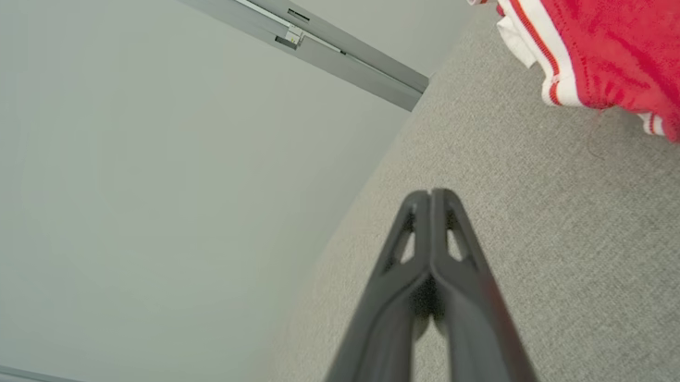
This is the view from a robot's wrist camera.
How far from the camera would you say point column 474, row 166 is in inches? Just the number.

10.4

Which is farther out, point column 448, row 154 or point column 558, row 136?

point column 448, row 154

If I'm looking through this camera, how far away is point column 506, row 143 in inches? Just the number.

9.4

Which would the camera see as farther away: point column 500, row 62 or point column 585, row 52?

point column 500, row 62

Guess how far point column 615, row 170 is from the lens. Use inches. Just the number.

6.7

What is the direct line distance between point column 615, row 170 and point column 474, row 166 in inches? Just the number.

3.9

